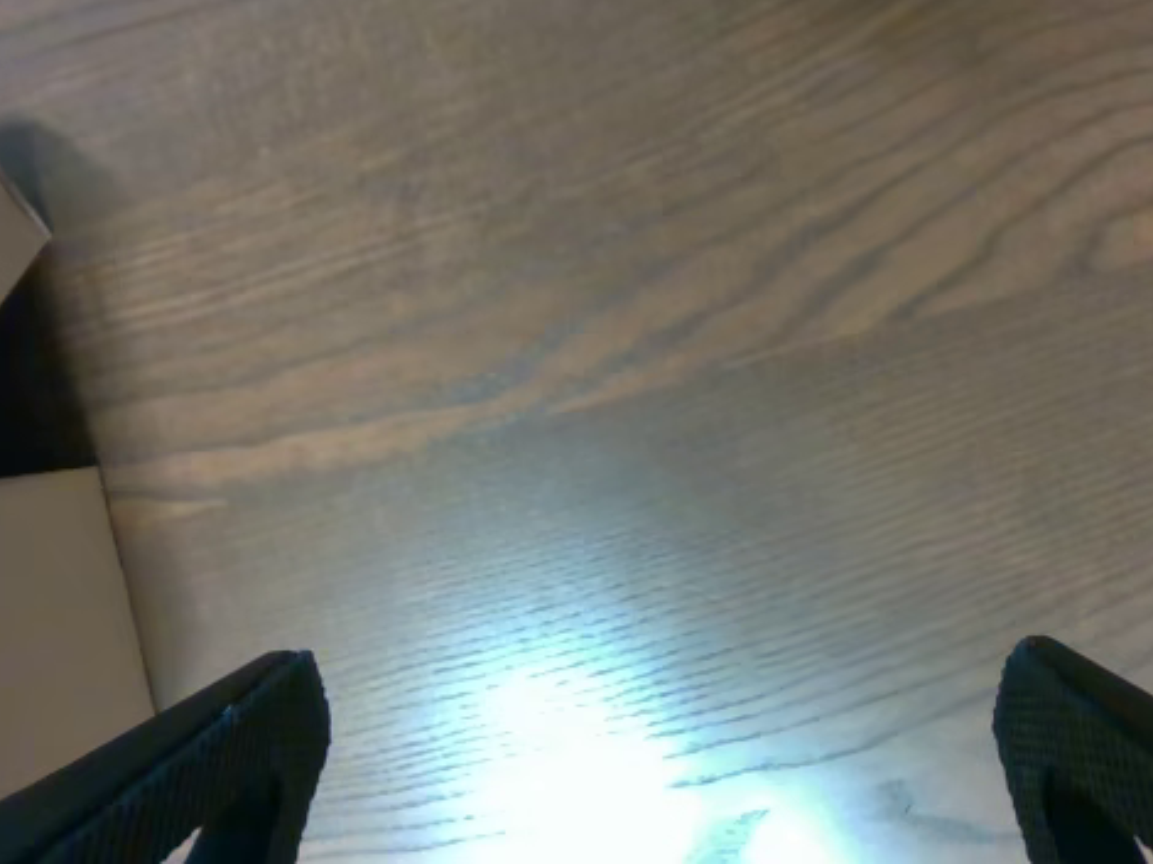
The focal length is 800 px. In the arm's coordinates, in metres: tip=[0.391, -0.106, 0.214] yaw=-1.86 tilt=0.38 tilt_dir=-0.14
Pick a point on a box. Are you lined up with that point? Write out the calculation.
Box: pixel (11, 666)
Going straight down, the gripper lands at: (691, 479)
Error right in the image ≈ -0.242 m
Error up in the image ≈ -0.065 m
Image right, in the arm's axes = (cos(yaw), sin(yaw)) = (cos(-1.86), sin(-1.86)) = (-0.285, -0.958)
Image up, in the arm's axes = (-sin(yaw), cos(yaw)) = (0.958, -0.285)
Move = error right * image right + error up * image up = -0.242 * (-0.285, -0.958) + (-0.065) * (0.958, -0.285) = (0.007, 0.250) m
Goal = tip + move = (0.391, -0.106) + (0.007, 0.250) = (0.398, 0.144) m
Length of the move = sqrt(0.007^2 + 0.250^2) = 0.250 m
Lined up (within 0.02 m)? 0.250 >= 0.02, so no
